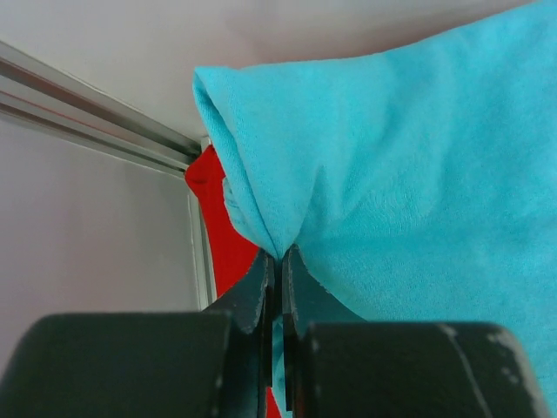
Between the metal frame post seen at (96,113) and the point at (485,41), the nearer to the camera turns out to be the point at (485,41).
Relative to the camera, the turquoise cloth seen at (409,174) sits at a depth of 188 mm.
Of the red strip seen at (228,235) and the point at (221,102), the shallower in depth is the point at (221,102).
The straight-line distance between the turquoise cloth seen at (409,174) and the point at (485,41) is 87 mm.
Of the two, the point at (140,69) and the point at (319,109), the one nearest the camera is the point at (319,109).
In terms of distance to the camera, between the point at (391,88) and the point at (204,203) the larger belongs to the point at (204,203).
